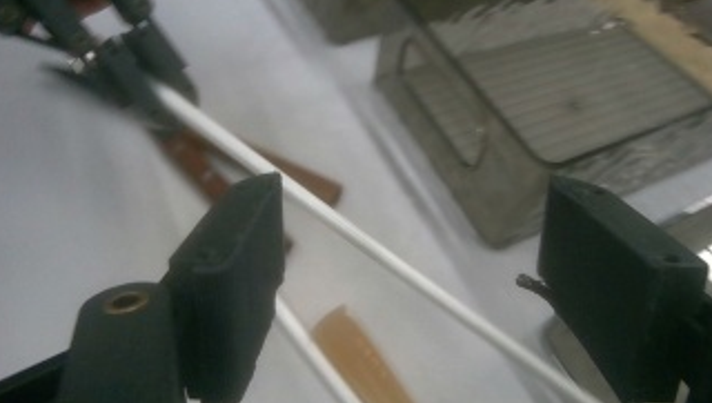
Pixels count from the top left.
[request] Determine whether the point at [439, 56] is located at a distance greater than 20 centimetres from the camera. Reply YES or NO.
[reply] YES
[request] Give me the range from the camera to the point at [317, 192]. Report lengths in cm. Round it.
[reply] 26 centimetres from the camera.
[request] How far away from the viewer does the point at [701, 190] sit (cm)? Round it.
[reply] I'd estimate 31 centimetres.
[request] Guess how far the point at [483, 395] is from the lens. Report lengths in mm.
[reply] About 223 millimetres.
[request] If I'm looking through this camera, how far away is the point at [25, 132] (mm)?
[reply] Roughly 279 millimetres from the viewpoint.
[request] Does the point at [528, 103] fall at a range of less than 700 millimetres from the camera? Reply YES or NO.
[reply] YES
